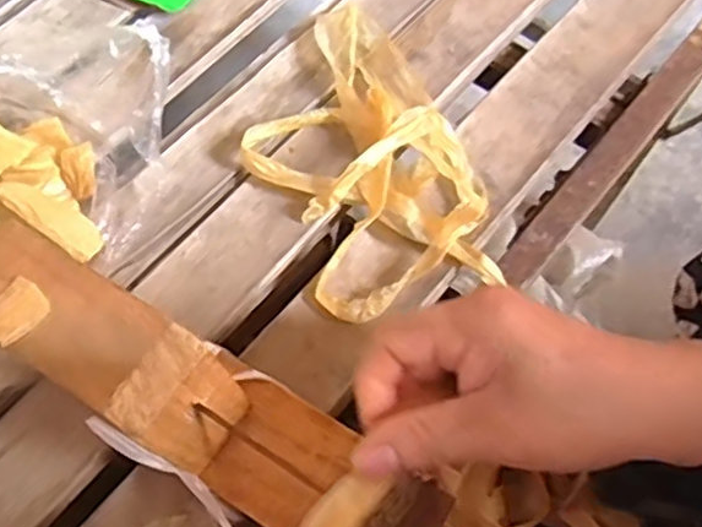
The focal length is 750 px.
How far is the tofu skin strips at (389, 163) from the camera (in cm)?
44.0
